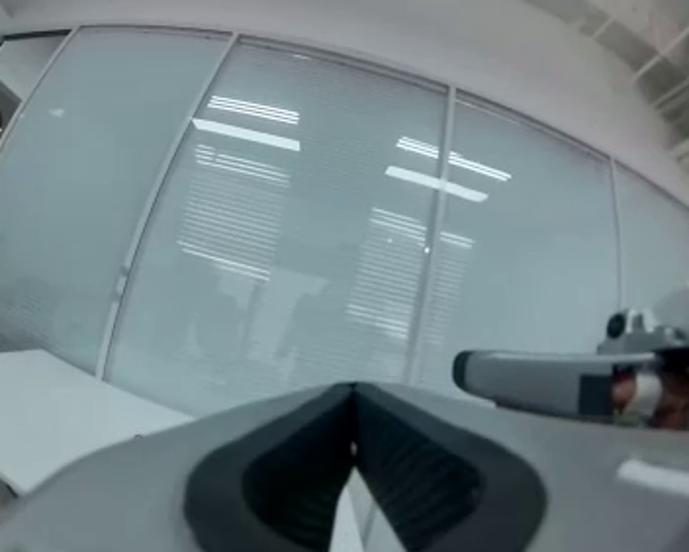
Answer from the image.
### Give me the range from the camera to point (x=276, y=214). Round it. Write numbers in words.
One hundred fifteen centimetres

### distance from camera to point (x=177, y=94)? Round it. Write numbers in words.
One hundred sixteen centimetres

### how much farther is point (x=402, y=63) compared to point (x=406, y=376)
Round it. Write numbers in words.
Eighteen centimetres

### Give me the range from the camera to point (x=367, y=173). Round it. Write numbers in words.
One hundred twenty-three centimetres

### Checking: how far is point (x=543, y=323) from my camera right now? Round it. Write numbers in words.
One hundred twenty-seven centimetres

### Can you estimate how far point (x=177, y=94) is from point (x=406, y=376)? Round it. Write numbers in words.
One hundred sixty-six centimetres

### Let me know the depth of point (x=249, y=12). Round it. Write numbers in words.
One hundred twenty-five centimetres

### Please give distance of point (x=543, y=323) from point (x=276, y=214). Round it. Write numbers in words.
One hundred thirty-two centimetres

